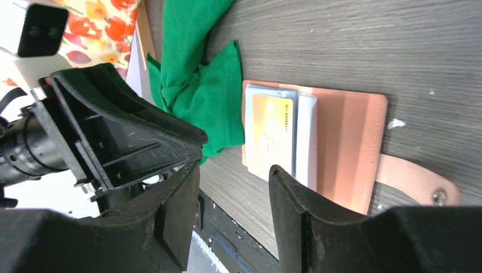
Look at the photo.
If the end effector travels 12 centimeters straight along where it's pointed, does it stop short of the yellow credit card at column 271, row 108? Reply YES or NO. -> NO
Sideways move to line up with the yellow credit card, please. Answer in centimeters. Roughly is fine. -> 4 centimeters right
